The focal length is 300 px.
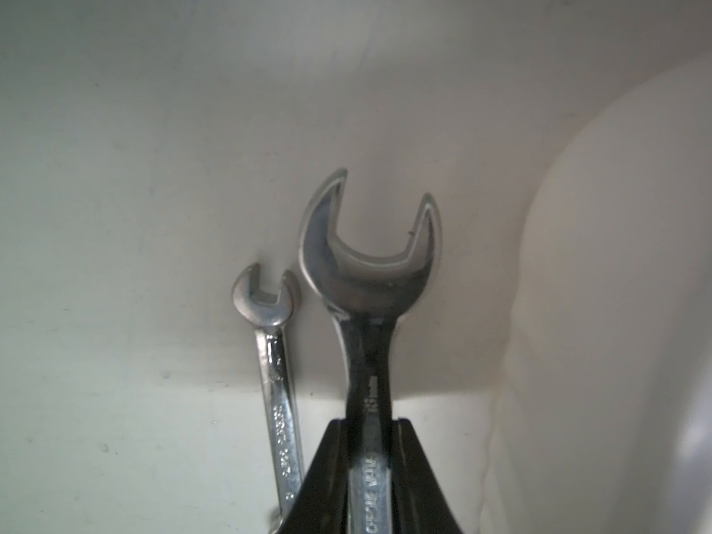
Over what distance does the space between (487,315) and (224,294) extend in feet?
0.277

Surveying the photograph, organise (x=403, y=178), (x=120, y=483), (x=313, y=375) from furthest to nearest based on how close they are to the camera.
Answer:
(x=120, y=483) > (x=313, y=375) > (x=403, y=178)

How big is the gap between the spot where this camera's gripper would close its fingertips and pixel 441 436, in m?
0.030

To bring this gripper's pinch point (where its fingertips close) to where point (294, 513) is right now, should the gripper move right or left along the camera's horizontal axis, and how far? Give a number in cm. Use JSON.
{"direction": "left", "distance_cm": 1.9}

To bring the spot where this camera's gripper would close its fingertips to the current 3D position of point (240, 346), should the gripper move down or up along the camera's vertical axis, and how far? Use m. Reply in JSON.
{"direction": "up", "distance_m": 0.024}

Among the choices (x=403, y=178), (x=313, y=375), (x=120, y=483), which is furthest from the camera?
(x=120, y=483)

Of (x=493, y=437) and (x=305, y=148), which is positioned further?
(x=493, y=437)

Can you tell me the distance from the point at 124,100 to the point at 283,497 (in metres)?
0.139

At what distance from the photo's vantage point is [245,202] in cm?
8.9

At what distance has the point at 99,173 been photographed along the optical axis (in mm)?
90

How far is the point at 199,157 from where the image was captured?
0.086 meters

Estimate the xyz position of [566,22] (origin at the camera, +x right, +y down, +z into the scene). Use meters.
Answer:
(0.050, -0.054, 0.067)

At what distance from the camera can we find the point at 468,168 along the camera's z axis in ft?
0.260

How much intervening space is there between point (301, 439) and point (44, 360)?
94 mm

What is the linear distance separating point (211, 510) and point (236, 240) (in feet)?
0.367

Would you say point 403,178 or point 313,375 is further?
point 313,375

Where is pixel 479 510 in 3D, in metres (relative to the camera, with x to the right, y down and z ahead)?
(0.050, 0.092, 0.118)

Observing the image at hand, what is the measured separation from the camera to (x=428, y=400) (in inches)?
4.14

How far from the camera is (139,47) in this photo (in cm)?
7.9

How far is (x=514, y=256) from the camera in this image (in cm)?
8.5

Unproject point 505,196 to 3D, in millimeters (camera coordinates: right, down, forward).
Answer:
(42, -18, 80)

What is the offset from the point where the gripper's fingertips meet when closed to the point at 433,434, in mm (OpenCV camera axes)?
(23, 8, 14)

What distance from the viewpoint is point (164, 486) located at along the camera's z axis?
0.417ft

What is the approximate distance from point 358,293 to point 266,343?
42 mm

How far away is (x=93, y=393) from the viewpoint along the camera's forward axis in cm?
11.5

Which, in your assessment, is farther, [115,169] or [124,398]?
[124,398]

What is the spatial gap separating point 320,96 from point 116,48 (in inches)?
2.09
